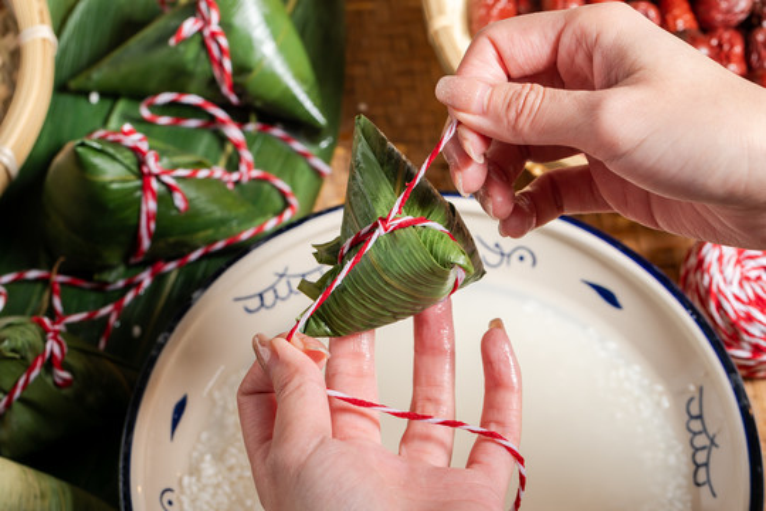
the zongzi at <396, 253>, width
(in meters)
0.056 m
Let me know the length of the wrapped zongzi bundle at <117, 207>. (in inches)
3.9 in
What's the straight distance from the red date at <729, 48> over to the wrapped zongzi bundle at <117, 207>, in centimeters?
27.8 cm
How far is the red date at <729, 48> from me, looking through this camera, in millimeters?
506 mm
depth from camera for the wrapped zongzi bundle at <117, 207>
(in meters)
0.463 m
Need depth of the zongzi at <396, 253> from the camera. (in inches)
14.4 in
